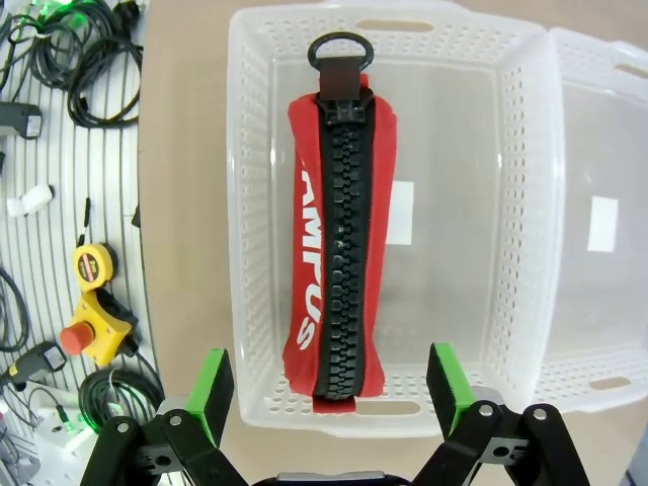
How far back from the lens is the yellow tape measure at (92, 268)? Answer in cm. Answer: 42.0
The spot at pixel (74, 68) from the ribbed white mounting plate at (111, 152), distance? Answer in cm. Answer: 14.9
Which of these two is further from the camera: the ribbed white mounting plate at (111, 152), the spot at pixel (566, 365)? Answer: ribbed white mounting plate at (111, 152)
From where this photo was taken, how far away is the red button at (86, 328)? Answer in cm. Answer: 40.3
